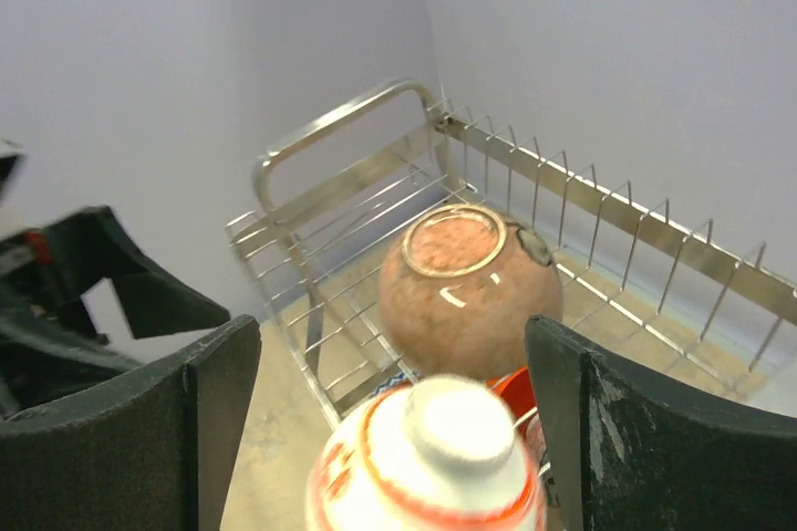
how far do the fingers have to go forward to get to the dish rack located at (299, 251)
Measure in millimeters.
233 millimeters
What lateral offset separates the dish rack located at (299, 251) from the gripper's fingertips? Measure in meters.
left: 0.096 meters
